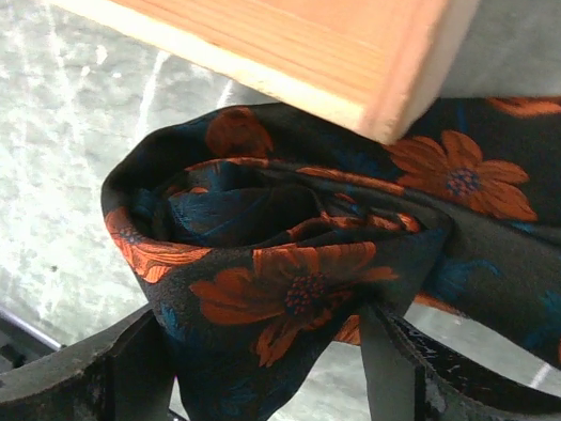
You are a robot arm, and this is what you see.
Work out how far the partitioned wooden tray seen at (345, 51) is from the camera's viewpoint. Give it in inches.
5

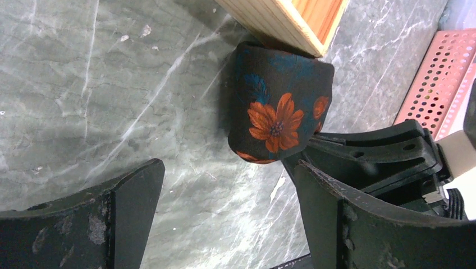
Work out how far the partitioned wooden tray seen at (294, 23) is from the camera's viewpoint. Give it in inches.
6

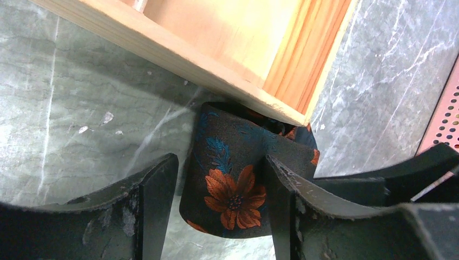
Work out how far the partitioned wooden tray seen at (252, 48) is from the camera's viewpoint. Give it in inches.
6

